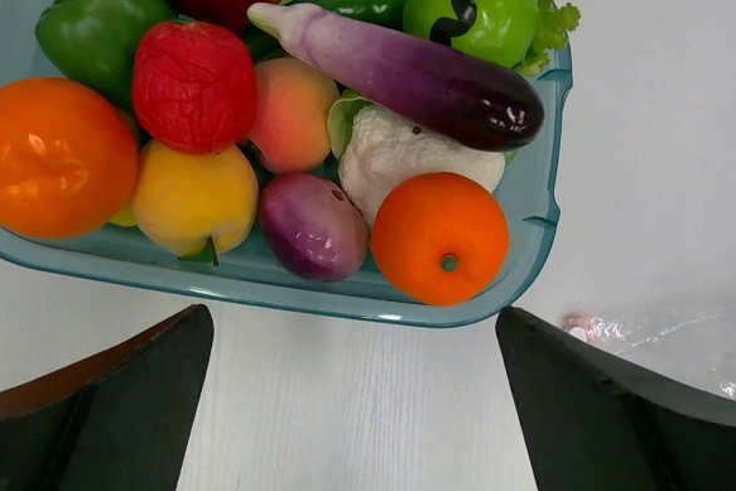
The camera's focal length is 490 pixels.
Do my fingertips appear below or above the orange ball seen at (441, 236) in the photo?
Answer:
below
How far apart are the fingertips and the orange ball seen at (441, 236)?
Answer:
0.115 m
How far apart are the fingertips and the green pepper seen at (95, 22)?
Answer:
0.229 m
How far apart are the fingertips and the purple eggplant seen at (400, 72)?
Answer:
0.163 m
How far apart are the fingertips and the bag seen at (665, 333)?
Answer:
0.356 m
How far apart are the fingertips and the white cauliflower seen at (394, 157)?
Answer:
0.172 m
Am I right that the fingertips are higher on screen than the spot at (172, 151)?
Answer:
no
